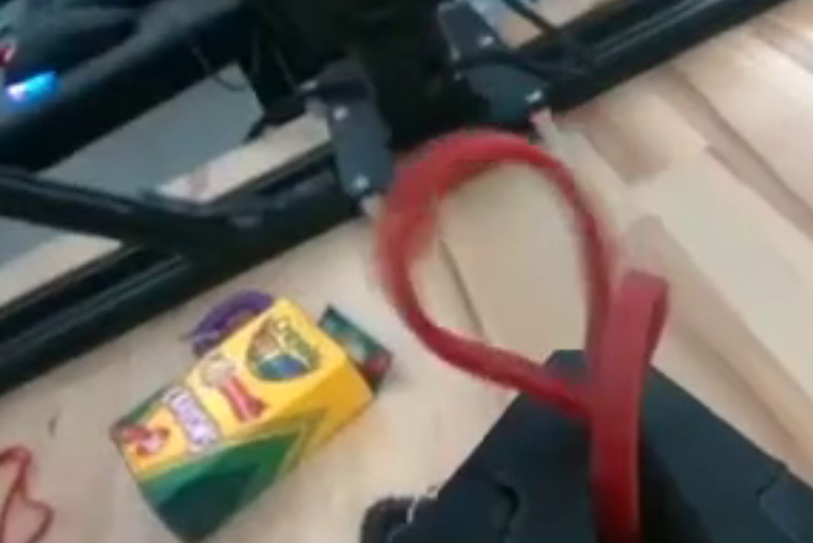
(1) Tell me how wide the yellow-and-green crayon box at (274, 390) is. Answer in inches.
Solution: 3.8 in
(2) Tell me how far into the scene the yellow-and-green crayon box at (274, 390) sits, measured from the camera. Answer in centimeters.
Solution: 38.4 cm
